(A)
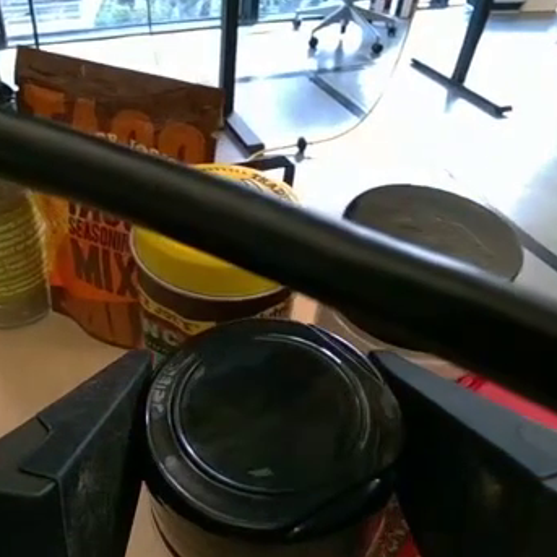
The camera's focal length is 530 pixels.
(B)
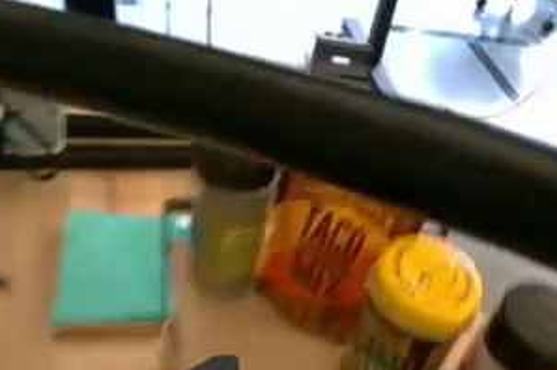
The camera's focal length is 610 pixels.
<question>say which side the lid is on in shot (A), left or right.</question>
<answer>left</answer>
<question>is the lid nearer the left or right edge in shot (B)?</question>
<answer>right</answer>
